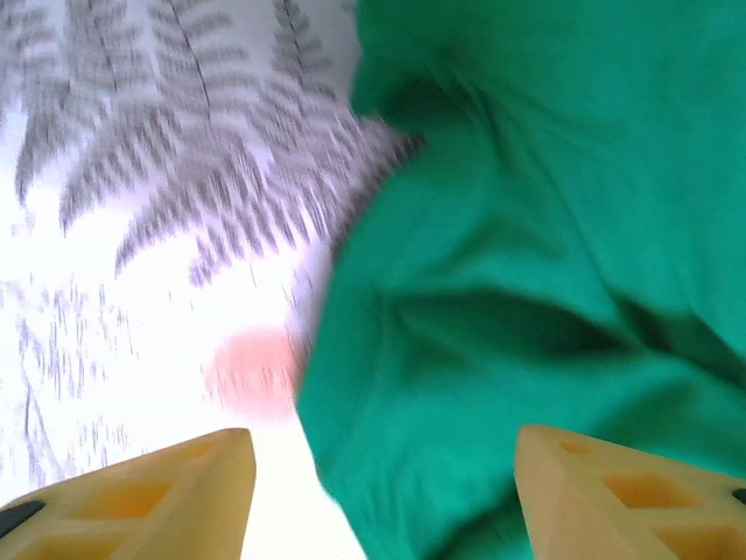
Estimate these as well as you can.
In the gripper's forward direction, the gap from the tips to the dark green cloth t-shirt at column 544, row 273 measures 8 centimeters.
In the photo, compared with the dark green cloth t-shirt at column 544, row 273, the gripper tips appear lower.
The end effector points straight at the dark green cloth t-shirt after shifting 6 centimeters right and 0 centimeters up.
